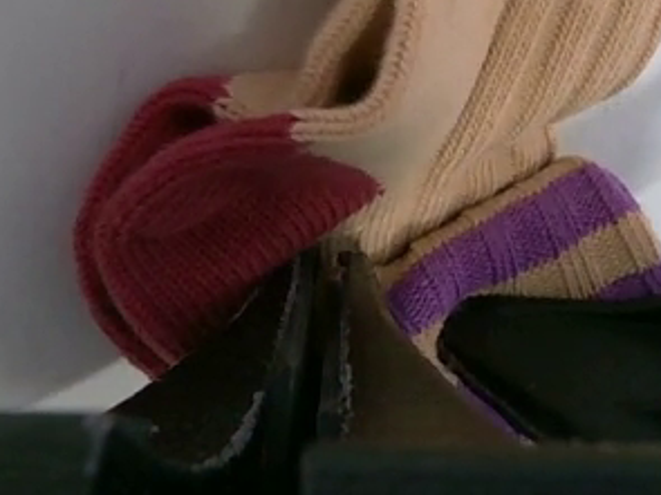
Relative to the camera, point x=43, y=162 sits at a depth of 11cm.
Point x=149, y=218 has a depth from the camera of 12cm.
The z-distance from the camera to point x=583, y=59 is 15cm.
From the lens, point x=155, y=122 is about 12cm away.
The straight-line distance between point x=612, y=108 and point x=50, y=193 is 13cm.
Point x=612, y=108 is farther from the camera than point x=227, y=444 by 12cm.
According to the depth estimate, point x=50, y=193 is 12cm from the camera.
